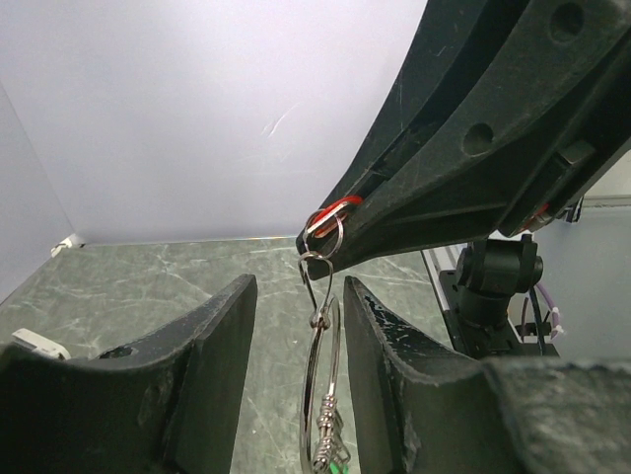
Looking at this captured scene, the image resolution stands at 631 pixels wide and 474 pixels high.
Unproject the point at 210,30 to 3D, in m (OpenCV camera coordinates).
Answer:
(-0.165, -0.332, 0.607)

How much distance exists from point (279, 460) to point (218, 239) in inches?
18.16

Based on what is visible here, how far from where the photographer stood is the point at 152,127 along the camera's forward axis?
695 millimetres

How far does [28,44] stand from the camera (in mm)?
623

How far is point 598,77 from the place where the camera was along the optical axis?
0.304ft

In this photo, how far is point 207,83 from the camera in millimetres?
651

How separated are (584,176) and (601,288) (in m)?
0.577

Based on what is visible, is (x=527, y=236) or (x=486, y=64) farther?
(x=527, y=236)

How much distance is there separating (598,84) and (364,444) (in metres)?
0.104

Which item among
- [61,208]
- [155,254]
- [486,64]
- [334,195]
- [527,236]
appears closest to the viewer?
[486,64]

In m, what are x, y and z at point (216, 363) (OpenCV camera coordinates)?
(-0.023, 0.029, 0.092)

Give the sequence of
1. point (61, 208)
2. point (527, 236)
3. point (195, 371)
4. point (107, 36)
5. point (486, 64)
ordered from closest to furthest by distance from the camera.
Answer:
point (195, 371), point (486, 64), point (527, 236), point (107, 36), point (61, 208)

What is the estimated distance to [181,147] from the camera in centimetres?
71.5

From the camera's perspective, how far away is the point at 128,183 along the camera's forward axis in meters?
0.757

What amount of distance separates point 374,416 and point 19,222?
83.0 cm

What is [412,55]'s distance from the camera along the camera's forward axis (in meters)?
0.121

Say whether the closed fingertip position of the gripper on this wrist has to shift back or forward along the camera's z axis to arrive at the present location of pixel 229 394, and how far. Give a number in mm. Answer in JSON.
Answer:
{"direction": "back", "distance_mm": 43}

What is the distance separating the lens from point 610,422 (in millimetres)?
30

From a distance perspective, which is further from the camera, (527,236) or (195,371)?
(527,236)

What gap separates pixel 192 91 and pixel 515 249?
1.829 feet

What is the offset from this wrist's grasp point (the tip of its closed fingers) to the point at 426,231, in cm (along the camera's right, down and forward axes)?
(4.4, -2.2, 0.8)

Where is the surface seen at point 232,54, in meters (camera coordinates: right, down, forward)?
(-0.134, -0.301, 0.626)

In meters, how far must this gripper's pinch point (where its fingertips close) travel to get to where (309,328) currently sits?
0.417

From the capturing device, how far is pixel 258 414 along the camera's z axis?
44.7 centimetres

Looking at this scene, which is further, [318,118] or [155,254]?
[155,254]

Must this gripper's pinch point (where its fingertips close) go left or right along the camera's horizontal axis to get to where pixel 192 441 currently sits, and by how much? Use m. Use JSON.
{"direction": "left", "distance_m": 0.025}

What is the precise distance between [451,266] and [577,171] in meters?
0.543
